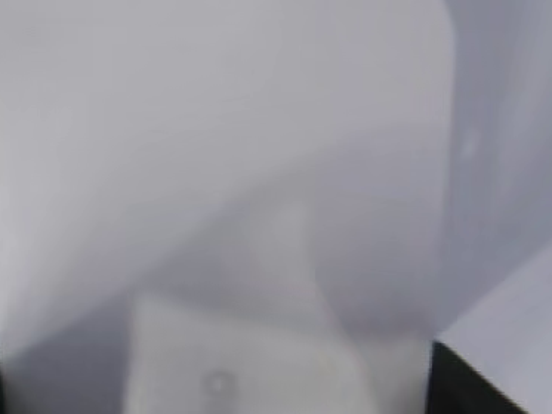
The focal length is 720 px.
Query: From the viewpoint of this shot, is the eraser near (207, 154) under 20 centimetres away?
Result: yes
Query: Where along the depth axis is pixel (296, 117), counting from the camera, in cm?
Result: 9.9 centimetres
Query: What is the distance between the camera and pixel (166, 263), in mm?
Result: 102 millimetres
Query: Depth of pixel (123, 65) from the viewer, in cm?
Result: 9.7 centimetres
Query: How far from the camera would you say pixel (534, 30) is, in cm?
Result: 14.1 centimetres
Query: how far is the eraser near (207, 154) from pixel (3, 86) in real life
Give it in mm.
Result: 29 millimetres
